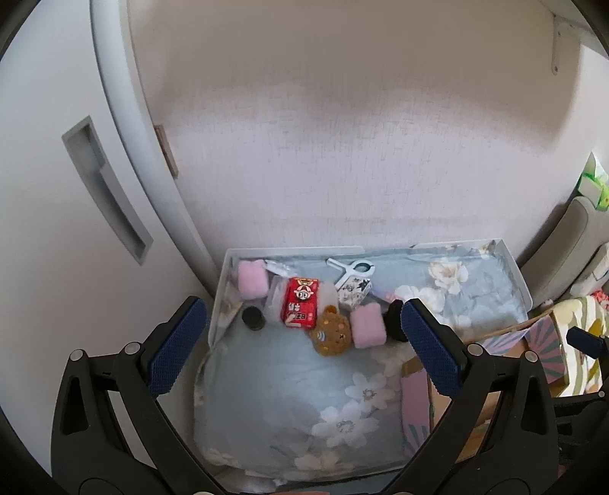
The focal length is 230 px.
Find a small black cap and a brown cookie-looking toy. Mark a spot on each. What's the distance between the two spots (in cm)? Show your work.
Small black cap: pixel (252, 320), depth ≈ 38.4 cm
Brown cookie-looking toy: pixel (330, 331), depth ≈ 35.0 cm
Gap in the image plane ≈ 13.0 cm
Depth gap = 38.4 − 35.0 = 3.4 cm
Straight-line distance = √(gap in the image plane² + depth gap²) = √(13.0² + 3.4²) = 13.4 cm
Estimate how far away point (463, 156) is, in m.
0.301
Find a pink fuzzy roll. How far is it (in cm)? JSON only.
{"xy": [367, 326], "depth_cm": 36.5}
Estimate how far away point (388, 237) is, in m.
0.430
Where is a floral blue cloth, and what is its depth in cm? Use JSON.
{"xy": [275, 399], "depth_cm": 30.6}
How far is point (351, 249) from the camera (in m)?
0.449
